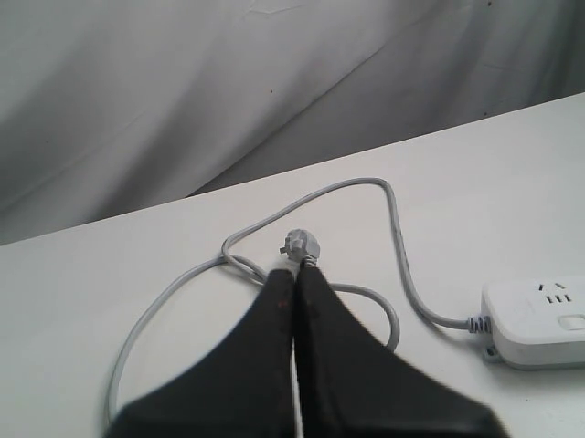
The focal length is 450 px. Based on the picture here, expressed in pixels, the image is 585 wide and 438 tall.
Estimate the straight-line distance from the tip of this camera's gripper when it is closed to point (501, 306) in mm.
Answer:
271

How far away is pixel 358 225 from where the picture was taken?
530mm

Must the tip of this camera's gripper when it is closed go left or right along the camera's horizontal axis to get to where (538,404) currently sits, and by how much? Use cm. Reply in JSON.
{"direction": "right", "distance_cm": 16.0}

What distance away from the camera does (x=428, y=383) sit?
0.214 ft

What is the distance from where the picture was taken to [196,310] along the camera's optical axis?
1.476 ft

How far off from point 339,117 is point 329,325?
1.001m

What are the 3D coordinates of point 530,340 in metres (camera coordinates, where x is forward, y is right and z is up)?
(0.306, 0.161, -0.096)

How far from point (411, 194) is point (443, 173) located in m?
0.067

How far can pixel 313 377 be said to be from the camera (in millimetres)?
80

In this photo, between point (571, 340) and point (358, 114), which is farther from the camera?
point (358, 114)

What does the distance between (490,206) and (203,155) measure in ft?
2.024

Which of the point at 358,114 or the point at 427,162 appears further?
the point at 358,114

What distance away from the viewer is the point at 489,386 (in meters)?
0.315

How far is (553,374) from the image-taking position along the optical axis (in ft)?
1.027

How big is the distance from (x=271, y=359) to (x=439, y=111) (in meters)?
1.183

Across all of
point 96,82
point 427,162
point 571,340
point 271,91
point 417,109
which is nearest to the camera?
point 571,340

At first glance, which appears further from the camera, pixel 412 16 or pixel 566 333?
pixel 412 16

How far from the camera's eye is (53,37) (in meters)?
0.789

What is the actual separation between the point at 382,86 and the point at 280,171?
1.049 feet

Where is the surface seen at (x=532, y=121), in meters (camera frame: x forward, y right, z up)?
(0.698, 0.371, 0.118)

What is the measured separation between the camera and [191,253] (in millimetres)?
548

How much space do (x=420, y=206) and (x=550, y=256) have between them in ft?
0.510

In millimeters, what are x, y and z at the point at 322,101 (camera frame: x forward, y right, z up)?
(1028, 72, 222)

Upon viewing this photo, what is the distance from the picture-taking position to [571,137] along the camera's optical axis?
625 millimetres

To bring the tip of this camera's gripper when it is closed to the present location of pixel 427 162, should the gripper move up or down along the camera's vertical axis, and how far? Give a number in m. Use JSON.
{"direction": "up", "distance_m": 0.083}

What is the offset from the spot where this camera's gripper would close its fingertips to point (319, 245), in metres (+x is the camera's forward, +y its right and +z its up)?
(0.357, 0.029, -0.018)

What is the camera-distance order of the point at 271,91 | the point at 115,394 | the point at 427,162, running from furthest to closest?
the point at 271,91 → the point at 427,162 → the point at 115,394
